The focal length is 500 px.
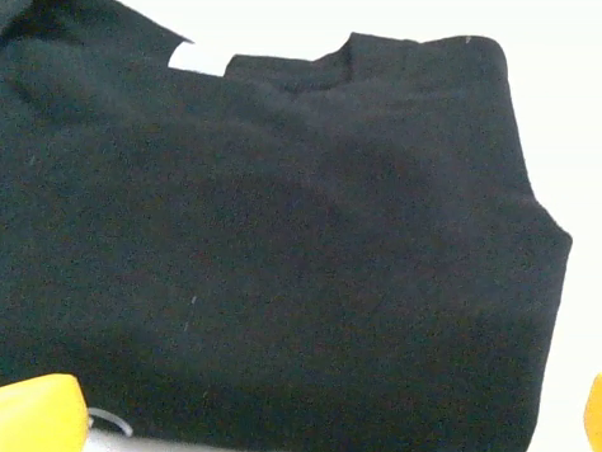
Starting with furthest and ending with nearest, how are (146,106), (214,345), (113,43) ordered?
(113,43)
(146,106)
(214,345)

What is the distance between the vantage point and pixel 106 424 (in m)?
0.15

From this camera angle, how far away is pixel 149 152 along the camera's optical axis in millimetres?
158

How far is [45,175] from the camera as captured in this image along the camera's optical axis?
0.502 ft

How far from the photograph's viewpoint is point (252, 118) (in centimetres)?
18.0

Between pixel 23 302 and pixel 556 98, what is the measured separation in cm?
27.5

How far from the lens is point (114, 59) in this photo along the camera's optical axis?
0.20 metres

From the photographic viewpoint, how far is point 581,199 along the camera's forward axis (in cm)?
22.7

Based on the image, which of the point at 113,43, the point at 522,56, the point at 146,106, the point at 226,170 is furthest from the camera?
the point at 522,56

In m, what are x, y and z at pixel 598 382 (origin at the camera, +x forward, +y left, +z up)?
(0.088, -0.054, -0.029)

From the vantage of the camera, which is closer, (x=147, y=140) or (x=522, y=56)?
(x=147, y=140)

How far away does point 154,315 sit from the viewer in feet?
0.44

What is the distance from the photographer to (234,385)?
0.13 m

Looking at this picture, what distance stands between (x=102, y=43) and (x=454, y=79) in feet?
0.49

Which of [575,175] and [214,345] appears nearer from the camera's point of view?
[214,345]

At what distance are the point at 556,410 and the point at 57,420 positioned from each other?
15.5 centimetres

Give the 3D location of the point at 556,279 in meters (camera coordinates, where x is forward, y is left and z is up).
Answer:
(0.138, -0.073, -0.015)

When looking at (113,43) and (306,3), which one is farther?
(306,3)

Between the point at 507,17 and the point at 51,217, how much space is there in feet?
1.01

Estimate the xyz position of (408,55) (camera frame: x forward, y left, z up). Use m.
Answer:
(0.214, -0.047, 0.075)

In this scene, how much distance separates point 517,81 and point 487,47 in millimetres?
87

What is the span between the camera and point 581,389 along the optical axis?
0.17m

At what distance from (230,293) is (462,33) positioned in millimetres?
255
